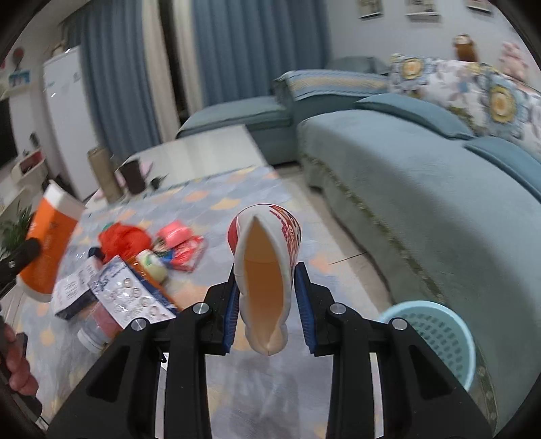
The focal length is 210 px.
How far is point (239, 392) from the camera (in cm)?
14.5
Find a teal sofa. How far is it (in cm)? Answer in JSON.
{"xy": [423, 203], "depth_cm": 38.1}
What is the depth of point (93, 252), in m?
0.272
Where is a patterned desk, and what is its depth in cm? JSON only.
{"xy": [216, 209], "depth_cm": 39.4}
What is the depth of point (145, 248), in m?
0.279
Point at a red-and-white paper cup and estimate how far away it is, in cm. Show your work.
Position in the image: (266, 273)
Edge pixels: (234, 275), (293, 282)
Apparent size = √((293 - 234)² + (282 - 275)²) = 59 px
Actual size ≈ 2.9 cm
Depth = focal length × actual size / apparent size = 210 × 2.9 / 59 = 10.3 cm
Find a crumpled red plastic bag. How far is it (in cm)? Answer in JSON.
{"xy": [124, 237], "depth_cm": 25.9}
